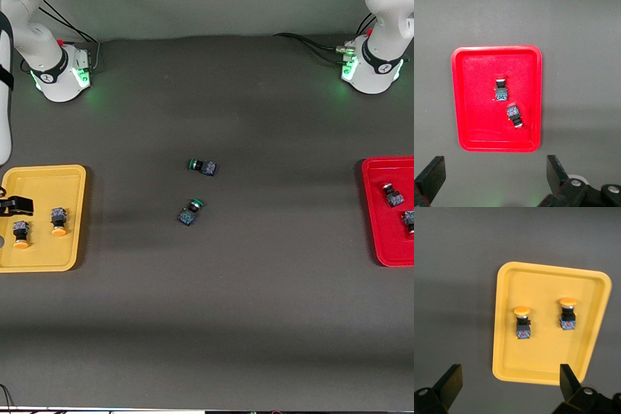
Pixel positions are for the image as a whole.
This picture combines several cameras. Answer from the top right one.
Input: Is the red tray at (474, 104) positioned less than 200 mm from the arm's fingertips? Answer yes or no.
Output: No
